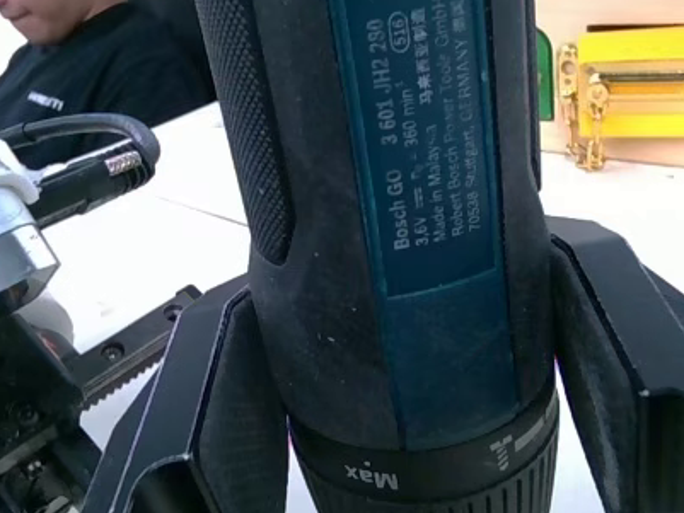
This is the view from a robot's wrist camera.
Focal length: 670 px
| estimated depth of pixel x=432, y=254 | 69 mm |
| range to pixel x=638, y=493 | 65 mm |
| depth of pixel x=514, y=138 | 69 mm |
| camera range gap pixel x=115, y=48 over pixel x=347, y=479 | 827 mm |
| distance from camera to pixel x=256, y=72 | 65 mm |
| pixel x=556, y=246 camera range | 82 mm |
